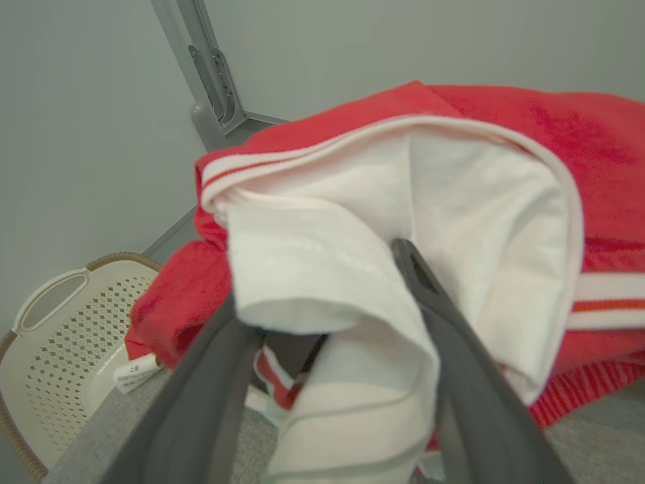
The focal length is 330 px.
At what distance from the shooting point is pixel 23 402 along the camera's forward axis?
451mm

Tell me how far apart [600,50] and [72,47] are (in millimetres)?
680

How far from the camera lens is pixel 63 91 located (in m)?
0.40

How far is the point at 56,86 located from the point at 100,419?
1.371 ft

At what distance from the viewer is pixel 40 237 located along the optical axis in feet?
1.45

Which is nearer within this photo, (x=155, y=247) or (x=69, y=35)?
(x=69, y=35)

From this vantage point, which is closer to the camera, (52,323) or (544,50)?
(544,50)

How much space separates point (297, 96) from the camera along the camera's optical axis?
74.3cm

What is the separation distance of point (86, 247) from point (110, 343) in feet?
0.53

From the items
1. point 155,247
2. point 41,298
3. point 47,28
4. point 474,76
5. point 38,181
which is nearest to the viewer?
point 47,28

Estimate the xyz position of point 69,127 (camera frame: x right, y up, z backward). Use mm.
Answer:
(-331, 150, -418)

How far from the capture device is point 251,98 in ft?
2.71

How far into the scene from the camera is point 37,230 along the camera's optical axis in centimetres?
43.7

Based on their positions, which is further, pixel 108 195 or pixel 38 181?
pixel 108 195

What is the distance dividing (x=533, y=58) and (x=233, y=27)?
0.58m

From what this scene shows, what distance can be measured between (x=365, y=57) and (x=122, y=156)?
0.45m

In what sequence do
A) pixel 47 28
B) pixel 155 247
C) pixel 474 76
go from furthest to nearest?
pixel 155 247
pixel 474 76
pixel 47 28

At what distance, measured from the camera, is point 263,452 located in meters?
0.14

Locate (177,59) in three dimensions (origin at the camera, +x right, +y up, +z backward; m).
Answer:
(-0.224, 0.283, -0.494)

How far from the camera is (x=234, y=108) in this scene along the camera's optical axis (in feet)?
2.75

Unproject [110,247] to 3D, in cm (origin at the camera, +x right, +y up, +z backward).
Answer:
(-34.5, -0.9, -53.3)

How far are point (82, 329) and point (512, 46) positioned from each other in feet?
2.55

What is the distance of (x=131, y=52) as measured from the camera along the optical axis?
44.0 centimetres
